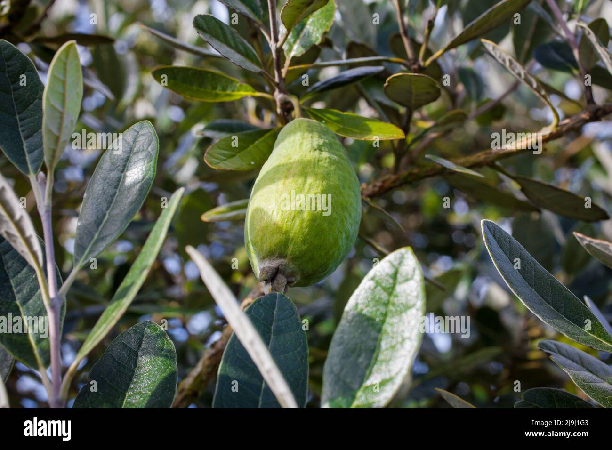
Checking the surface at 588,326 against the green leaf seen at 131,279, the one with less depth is the green leaf seen at 131,279.
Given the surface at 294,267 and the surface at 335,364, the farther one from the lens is the surface at 294,267.
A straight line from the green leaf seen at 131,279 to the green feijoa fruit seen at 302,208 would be 2.4 inches long.
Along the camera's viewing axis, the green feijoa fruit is 10.2 inches out.
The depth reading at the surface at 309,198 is 10.4 inches.
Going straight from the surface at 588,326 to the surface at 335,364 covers 3.9 inches.
